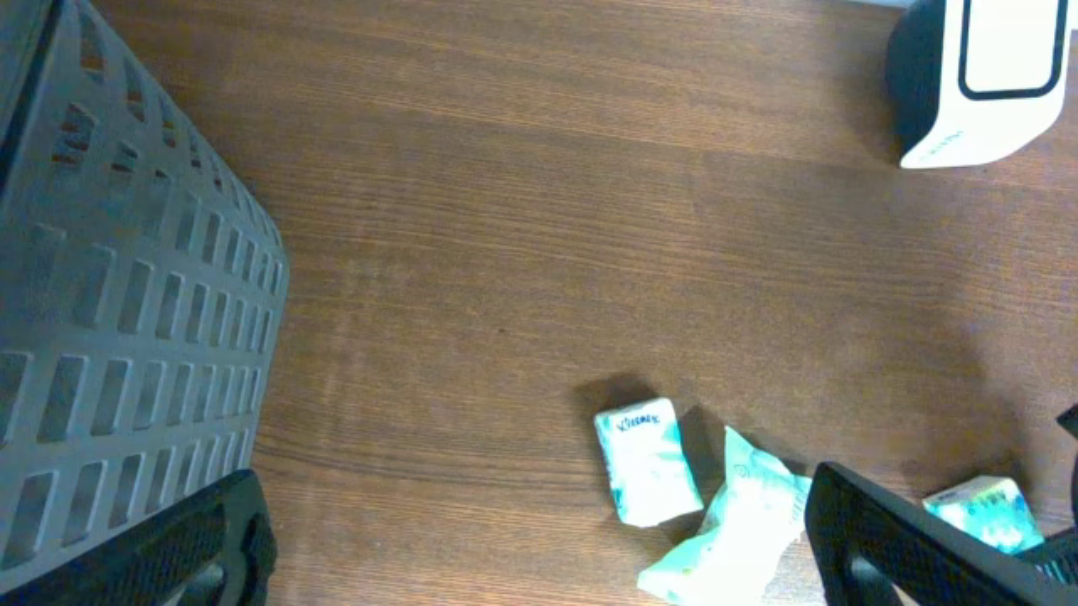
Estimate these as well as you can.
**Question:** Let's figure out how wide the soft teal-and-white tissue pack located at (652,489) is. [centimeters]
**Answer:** 4.8 cm

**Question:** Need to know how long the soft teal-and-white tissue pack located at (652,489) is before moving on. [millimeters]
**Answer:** 76 mm

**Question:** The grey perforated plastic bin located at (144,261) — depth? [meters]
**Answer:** 0.213 m

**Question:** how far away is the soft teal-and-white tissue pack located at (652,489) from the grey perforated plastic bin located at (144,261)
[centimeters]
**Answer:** 29.9 cm

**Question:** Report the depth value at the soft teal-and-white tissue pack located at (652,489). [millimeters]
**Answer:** 352 mm

